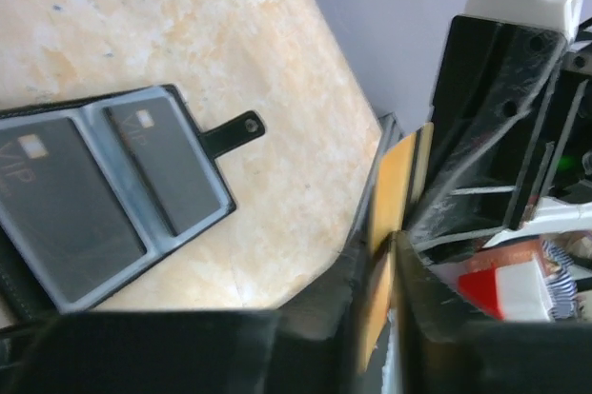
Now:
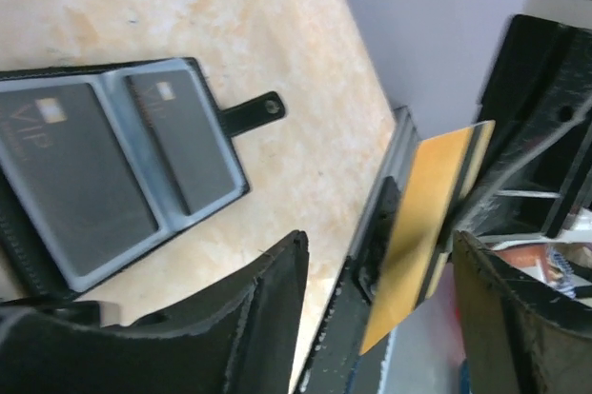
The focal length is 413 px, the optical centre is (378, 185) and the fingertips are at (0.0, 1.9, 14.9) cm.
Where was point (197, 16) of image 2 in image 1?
[173, 44]
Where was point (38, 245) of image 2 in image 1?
[28, 275]
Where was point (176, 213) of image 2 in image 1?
[163, 236]
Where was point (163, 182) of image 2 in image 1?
[148, 207]
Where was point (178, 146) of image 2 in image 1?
[161, 170]
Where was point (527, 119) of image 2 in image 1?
[474, 117]
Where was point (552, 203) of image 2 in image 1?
[510, 196]
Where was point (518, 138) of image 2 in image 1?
[465, 137]
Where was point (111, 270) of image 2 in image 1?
[100, 295]
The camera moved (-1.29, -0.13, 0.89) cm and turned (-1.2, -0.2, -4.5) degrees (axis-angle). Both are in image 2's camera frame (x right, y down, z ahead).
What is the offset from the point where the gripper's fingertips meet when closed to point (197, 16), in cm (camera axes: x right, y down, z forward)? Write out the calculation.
Same point in image 1: (173, 44)
Lens distortion: small
Corrected for the turn = (173, 44) rotated by (1.2, 0.2, 4.5) degrees = (185, 19)
Disparity in x = 185 - 197 = -12 px
Pixels from centre = 185 - 378 = -193 px
Depth = (focal length * move right - pixels from centre * move ahead) / disparity = (413 * (-1.29) - (-193) * 0.89) / (-12) = (-532.77 - (-171.77)) / (-12) = -361 / (-12) = 30.1 cm
Right of the camera: about -13.3 cm
Down from the camera: about -12.5 cm
Offset = (right, down, depth) - fingertips = (-13.3, -12.5, 30.1) - (0.0, 1.9, 14.9) = (-13.3, -14.4, 15.2) cm
Between the fingers? no
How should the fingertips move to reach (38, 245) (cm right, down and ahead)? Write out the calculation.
Same point in image 1: (28, 275)
Lens distortion: small
Corrected for the turn = (28, 275) rotated by (1.2, 0.2, 4.5) degrees = (26, 238)
Disparity in x = 26 - 38 = -12 px
Pixels from centre = 26 - 378 = -352 px
Depth = (focal length * move right - pixels from centre * move ahead) / disparity = (413 * (-1.29) - (-352) * 0.89) / (-12) = (-532.77 - (-313.28)) / (-12) = -219.49 / (-12) = 18.3 cm
Right of the camera: about -15.3 cm
Down from the camera: about 2.7 cm
Offset = (right, down, depth) - fingertips = (-15.3, 2.7, 18.3) - (0.0, 1.9, 14.9) = (-15.3, 0.8, 3.4) cm
Between the fingers? no
